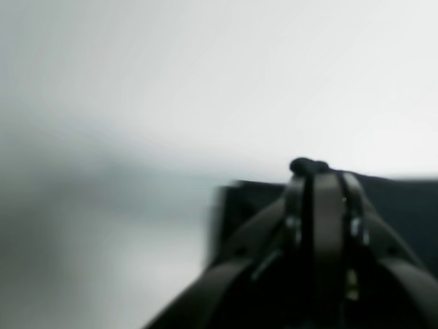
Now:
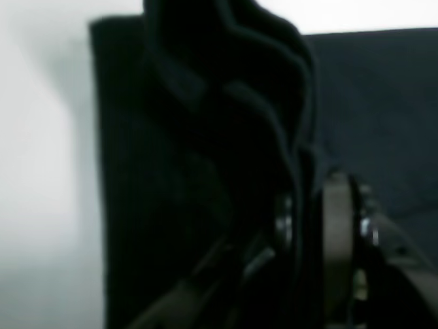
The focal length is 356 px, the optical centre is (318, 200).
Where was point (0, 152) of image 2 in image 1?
[334, 73]
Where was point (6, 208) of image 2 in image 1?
[332, 107]
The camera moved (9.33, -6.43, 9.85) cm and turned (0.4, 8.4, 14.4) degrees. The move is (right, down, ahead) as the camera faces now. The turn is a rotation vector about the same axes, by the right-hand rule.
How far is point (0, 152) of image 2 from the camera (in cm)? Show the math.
Same point in image 1: (334, 73)
Lens distortion: small
With the camera's turn undone = (334, 73) rotated by (-0.4, -8.4, -14.4) degrees = (250, 81)
Disparity in x = 250 − 0 = 250 px
Pixels from centre = 250 − 318 = -68 px
Depth = (focal length × move right − pixels from centre × move ahead) ÷ disparity = (356 × 9.33 − (-68) × 9.85) ÷ 250 = (3321.48 − (-669.8)) ÷ 250 = 3991.28 ÷ 250 = 16.0 cm
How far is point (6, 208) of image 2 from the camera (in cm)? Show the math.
Same point in image 1: (332, 107)
Lens distortion: small
With the camera's turn undone = (332, 107) rotated by (-0.4, -8.4, -14.4) degrees = (257, 115)
Disparity in x = 257 − 6 = 251 px
Pixels from centre = 257 − 318 = -61 px
Depth = (focal length × move right − pixels from centre × move ahead) ÷ disparity = (356 × 9.33 − (-61) × 9.85) ÷ 251 = (3321.48 − (-600.85)) ÷ 251 = 3922.33 ÷ 251 = 15.6 cm
